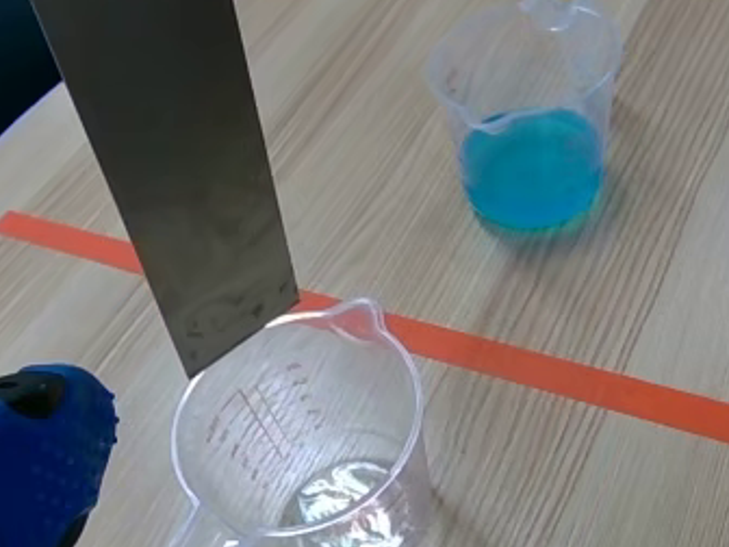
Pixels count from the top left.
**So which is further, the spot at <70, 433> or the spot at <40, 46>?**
the spot at <40, 46>

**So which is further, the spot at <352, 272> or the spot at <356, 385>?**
the spot at <352, 272>

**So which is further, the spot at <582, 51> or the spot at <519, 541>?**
the spot at <582, 51>

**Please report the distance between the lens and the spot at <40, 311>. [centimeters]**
around 50.6 cm

